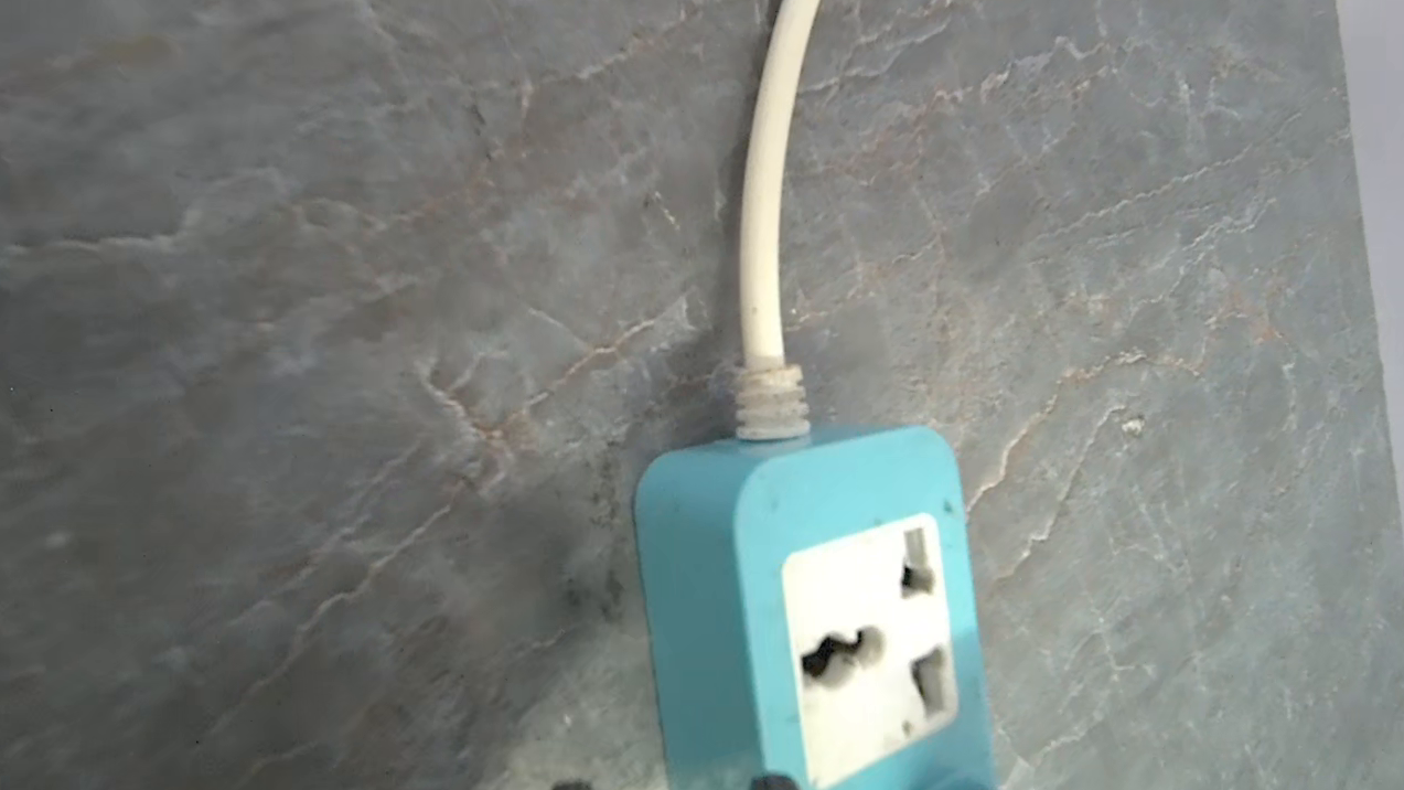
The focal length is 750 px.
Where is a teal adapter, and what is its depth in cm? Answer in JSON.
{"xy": [803, 544], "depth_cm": 11.3}
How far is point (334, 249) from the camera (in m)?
0.111
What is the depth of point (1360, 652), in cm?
28.2
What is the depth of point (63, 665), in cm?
9.4
